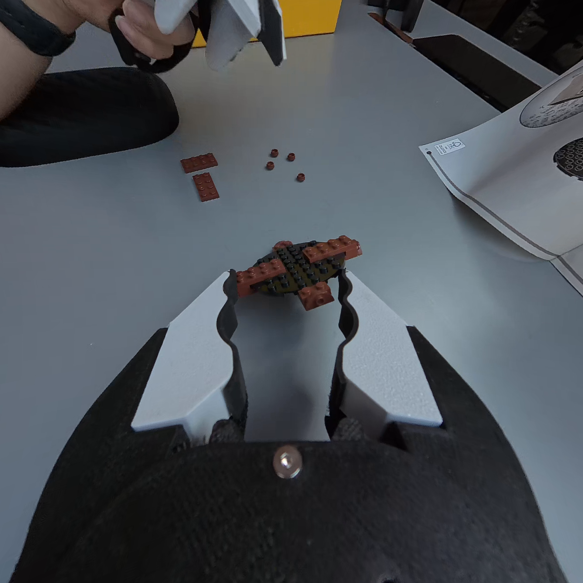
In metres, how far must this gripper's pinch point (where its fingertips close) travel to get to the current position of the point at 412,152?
0.23

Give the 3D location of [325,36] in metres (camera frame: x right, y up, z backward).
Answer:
(0.054, 0.410, -0.393)

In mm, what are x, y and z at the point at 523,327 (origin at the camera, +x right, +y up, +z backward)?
(173, -27, -182)

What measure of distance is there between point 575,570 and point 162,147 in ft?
1.36

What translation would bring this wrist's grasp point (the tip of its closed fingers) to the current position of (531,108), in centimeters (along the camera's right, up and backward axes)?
(23.7, 16.6, -8.7)

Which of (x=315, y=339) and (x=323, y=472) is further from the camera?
(x=315, y=339)

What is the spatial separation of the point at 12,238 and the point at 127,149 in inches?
4.93

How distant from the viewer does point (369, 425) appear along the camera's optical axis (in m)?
0.07

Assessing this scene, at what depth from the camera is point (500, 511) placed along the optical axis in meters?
0.05

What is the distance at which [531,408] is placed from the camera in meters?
0.16

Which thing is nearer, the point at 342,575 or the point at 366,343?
the point at 342,575

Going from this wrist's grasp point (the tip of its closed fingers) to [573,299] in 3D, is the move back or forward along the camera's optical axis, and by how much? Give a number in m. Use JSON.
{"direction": "forward", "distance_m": 0.043}

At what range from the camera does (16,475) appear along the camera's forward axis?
0.413ft

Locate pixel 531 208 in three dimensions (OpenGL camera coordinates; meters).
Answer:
(0.188, 0.065, -0.191)

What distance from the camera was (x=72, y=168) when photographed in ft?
0.74

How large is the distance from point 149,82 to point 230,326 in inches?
12.46

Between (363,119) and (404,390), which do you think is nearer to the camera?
(404,390)

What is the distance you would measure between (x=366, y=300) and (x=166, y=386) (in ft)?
0.26

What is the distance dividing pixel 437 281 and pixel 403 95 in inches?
11.19

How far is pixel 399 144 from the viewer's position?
27.5 centimetres

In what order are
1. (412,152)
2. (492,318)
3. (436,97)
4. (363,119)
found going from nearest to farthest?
(492,318) < (412,152) < (363,119) < (436,97)

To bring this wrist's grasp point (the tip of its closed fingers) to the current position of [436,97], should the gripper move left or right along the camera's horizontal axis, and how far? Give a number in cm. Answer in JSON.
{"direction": "right", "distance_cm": 19.5}

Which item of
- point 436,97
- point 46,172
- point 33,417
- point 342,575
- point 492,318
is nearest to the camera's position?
point 342,575

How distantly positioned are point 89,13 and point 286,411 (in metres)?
0.32

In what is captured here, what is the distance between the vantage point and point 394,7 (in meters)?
0.46

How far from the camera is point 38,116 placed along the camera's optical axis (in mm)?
226

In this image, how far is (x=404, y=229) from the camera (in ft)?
0.72
